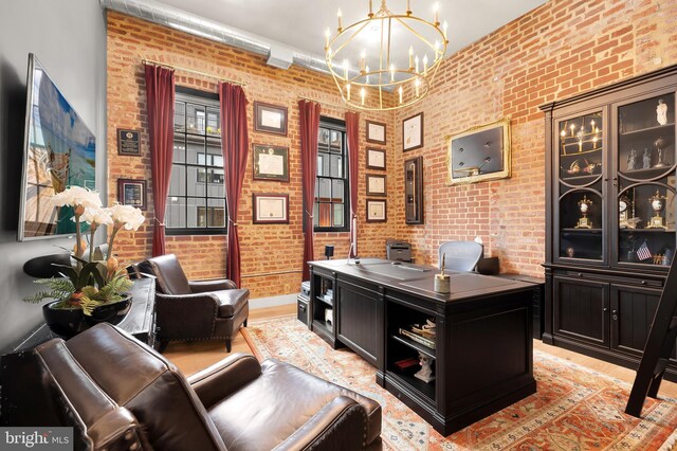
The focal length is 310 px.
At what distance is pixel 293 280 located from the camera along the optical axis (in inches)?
188

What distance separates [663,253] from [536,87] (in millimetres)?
2151

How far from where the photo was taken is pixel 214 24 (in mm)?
3730

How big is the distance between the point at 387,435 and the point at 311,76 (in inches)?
190

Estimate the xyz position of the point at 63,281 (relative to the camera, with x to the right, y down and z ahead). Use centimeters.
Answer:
(-122, 25, 136)

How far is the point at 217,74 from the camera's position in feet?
13.8

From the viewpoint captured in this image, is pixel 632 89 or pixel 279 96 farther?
pixel 279 96

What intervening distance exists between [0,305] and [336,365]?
86.7 inches

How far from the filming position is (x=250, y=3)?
3.48 m

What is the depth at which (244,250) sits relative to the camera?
4.41 m

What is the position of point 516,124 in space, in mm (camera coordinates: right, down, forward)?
(2219, -1257, 3799)

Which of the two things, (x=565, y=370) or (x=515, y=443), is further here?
(x=565, y=370)

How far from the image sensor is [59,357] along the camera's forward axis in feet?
2.77

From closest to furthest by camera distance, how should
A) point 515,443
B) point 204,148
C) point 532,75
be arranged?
point 515,443 < point 532,75 < point 204,148

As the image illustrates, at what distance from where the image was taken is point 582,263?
295cm

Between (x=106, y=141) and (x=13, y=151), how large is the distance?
2.57 meters

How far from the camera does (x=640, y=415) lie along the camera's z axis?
6.48ft

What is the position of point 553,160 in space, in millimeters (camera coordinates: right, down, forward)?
(2246, -679, 3184)

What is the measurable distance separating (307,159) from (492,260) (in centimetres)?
300

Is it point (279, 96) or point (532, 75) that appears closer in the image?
point (532, 75)

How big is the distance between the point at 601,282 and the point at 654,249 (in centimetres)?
47

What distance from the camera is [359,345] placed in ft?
8.90

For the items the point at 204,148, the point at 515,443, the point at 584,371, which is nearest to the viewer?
the point at 515,443
